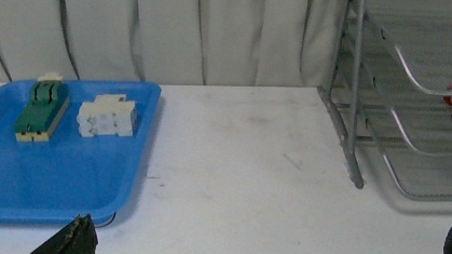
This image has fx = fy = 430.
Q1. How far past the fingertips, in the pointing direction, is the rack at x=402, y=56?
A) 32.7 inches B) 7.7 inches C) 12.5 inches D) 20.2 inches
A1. C

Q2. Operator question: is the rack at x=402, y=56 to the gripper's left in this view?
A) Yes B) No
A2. B

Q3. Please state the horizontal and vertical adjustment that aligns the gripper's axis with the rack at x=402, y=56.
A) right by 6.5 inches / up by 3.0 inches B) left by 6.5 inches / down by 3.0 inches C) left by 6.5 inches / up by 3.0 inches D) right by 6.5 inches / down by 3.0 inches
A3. D

